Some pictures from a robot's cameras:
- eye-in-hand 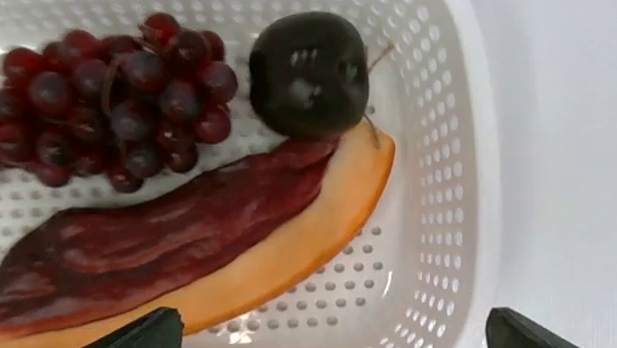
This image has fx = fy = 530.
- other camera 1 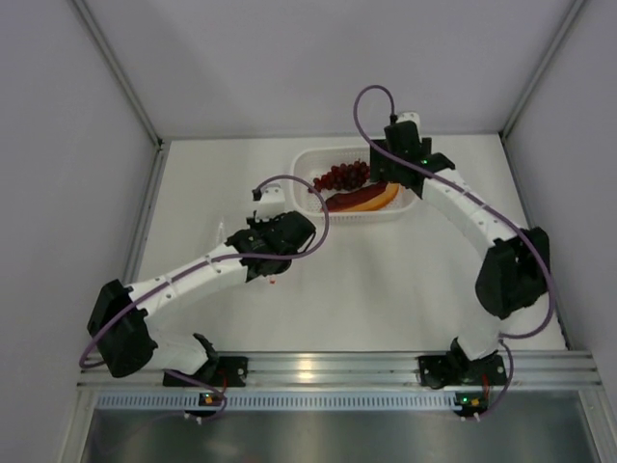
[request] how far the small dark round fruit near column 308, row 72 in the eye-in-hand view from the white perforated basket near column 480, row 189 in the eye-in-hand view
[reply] 4.1 inches
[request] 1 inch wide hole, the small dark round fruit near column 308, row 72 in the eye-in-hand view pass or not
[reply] no
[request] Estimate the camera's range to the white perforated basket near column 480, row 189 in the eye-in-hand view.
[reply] 9.5 inches
